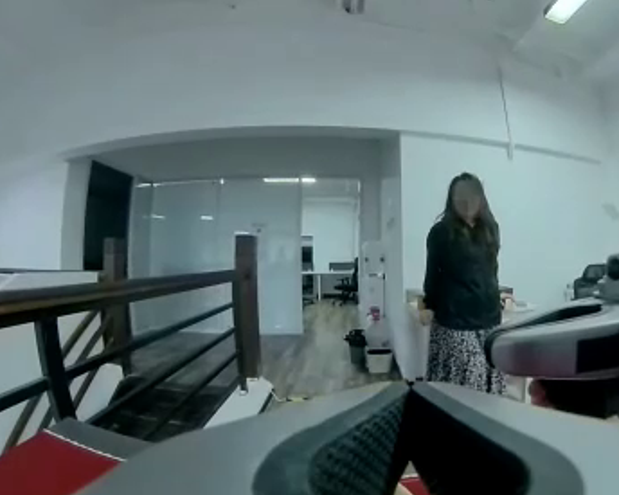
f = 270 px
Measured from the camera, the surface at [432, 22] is 2.03m away.
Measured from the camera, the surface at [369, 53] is 2.18m away.
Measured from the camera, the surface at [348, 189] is 5.65m away.
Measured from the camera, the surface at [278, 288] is 4.31m away.
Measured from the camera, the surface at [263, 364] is 3.02m away.
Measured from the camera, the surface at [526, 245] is 1.92m away.
